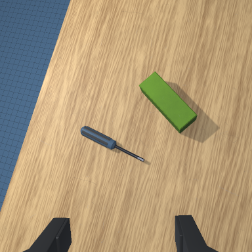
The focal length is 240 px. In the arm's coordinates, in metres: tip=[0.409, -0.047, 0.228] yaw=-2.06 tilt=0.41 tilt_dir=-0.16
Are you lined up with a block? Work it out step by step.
Block: at (168, 102)
Going straight down, the gripper lands at: (158, 194)
Offset right in the picture ≈ 0.023 m
Offset up in the picture ≈ 0.128 m
Picture right, in the arm's axes = (cos(yaw), sin(yaw)) = (cos(-2.06), sin(-2.06)) = (-0.470, -0.883)
Picture up, in the arm's axes = (-sin(yaw), cos(yaw)) = (0.883, -0.470)
Move = offset right × picture right + offset up × picture up = 0.023 × (-0.470, -0.883) + 0.128 × (0.883, -0.470) = (0.102, -0.080) m
Goal = tip + move = (0.409, -0.047) + (0.102, -0.080) = (0.511, -0.127) m
Length of the move = √(0.102² + (-0.080)²) = 0.130 m
Lined up (within 0.02 m)? 0.130 ≥ 0.02, so no
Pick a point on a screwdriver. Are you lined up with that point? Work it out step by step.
Screwdriver: at (104, 140)
Going straight down, the gripper lands at: (158, 194)
Offset right in the picture ≈ -0.076 m
Offset up in the picture ≈ 0.081 m
Picture right, in the arm's axes = (cos(yaw), sin(yaw)) = (cos(-2.06), sin(-2.06)) = (-0.470, -0.883)
Picture up, in the arm's axes = (-sin(yaw), cos(yaw)) = (0.883, -0.470)
Move = offset right × picture right + offset up × picture up = -0.076 × (-0.470, -0.883) + 0.081 × (0.883, -0.470) = (0.107, 0.029) m
Goal = tip + move = (0.409, -0.047) + (0.107, 0.029) = (0.516, -0.018) m
Length of the move = √(0.107² + 0.029²) = 0.111 m
Lined up (within 0.02 m)? 0.111 ≥ 0.02, so no
